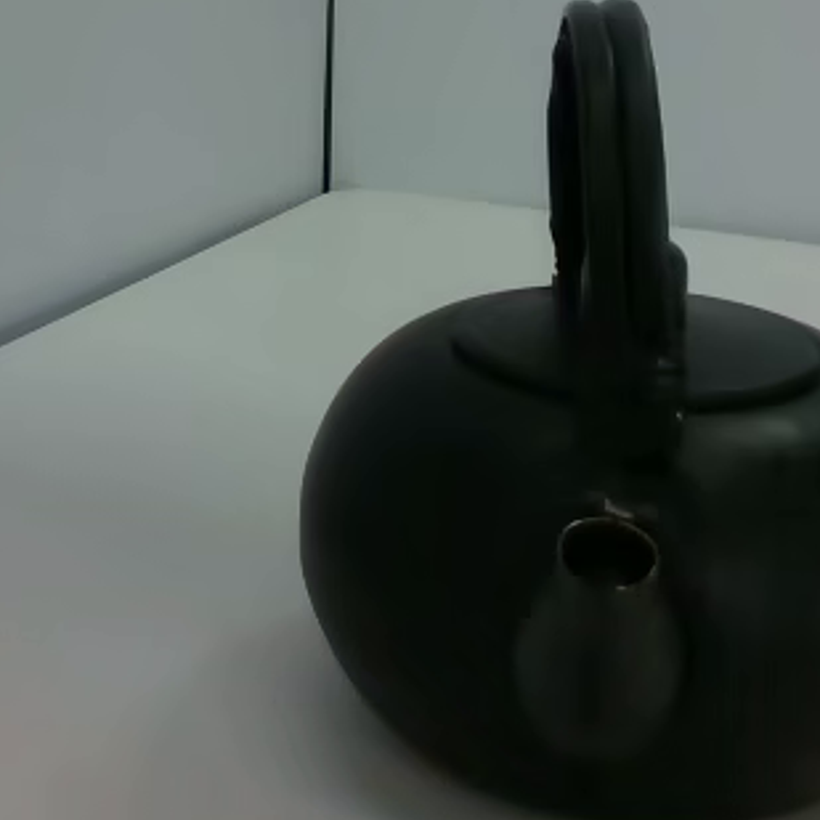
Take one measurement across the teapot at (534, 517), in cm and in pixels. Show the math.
Physical size ≈ 11.8 cm
Endpoints: (337, 656), (806, 327)
Size in the image = √((806 − 337)² + (656 − 327)²) = 573 px
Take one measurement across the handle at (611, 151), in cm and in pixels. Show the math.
Physical size ≈ 7.4 cm
Endpoints: (603, 4), (626, 388)
Size in the image = √((626 − 603)² + (388 − 4)²) = 385 px
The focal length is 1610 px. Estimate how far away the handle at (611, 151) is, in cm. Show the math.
Depth = focal length × physical size / size in the image = 1610 × 7.4 / 385 = 30.9 cm
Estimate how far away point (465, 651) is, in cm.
30.2
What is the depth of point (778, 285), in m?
0.671
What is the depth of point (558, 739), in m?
0.291
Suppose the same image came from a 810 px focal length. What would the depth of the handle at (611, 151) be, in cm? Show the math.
Depth = focal length × physical size / size in the image = 810 × 7.4 / 385 = 15.6 cm
